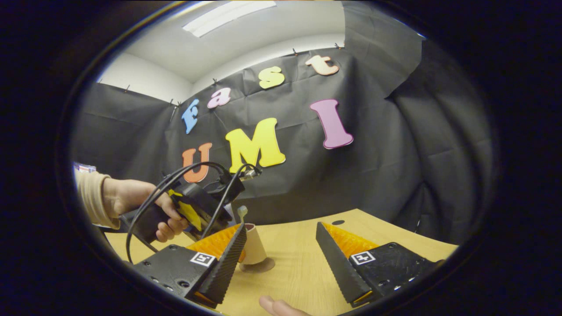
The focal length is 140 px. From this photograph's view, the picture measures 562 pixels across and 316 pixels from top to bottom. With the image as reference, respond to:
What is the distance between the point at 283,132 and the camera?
77.2 cm

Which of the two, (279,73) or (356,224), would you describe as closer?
(356,224)

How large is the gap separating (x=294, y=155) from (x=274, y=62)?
969 millimetres

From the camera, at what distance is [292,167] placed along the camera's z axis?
70.8 cm

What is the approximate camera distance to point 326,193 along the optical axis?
642 mm

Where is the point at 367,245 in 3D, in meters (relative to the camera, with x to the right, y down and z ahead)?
(0.068, 0.077, 0.077)

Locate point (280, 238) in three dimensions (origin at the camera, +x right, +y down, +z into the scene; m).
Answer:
(-0.007, 0.337, 0.469)

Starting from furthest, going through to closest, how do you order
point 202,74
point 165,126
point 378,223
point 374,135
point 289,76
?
point 202,74 > point 165,126 > point 289,76 > point 374,135 > point 378,223

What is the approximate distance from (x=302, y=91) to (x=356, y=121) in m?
0.408

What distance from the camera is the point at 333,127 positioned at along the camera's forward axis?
649 millimetres

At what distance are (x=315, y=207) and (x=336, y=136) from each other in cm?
40.7

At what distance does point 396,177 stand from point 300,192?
49.6 centimetres

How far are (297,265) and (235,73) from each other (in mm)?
1574

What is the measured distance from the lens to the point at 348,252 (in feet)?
0.250

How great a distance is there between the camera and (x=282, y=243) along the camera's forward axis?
0.416m

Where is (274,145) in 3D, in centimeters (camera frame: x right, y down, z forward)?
(-4.1, -10.1, 77.4)

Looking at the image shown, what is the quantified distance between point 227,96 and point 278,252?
1.229 meters

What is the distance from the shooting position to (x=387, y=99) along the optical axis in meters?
0.557

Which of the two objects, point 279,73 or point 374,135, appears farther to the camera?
point 279,73

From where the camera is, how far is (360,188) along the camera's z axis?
588mm

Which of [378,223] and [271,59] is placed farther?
[271,59]

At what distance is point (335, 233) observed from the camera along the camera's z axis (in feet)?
0.361

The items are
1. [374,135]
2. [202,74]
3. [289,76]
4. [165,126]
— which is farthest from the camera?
[202,74]
